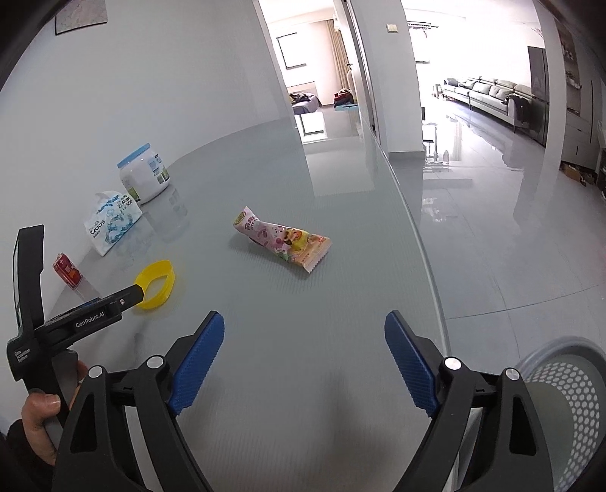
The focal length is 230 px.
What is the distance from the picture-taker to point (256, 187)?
0.402 m

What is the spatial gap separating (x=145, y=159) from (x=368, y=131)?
2.026 ft

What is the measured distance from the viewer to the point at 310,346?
0.174 metres

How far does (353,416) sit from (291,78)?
20.618 ft

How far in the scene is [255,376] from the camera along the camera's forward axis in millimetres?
164

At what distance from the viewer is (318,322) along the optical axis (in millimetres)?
187

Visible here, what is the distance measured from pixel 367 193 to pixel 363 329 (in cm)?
19.9

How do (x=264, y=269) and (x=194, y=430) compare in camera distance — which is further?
(x=264, y=269)

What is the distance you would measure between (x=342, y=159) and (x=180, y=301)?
1.186 ft

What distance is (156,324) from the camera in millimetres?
224

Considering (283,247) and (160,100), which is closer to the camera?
(283,247)

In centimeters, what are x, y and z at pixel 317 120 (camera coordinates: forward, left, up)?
(70.6, -4.8, 47.6)

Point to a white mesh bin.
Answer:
(564, 412)

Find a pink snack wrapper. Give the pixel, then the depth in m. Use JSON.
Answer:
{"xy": [281, 237], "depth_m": 0.238}

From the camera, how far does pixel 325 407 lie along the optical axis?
13.6 centimetres

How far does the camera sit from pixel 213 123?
1370mm

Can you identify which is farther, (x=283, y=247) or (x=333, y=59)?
(x=333, y=59)

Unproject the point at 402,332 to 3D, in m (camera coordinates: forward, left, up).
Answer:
(0.094, -0.044, -0.033)

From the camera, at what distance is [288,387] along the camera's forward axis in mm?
153
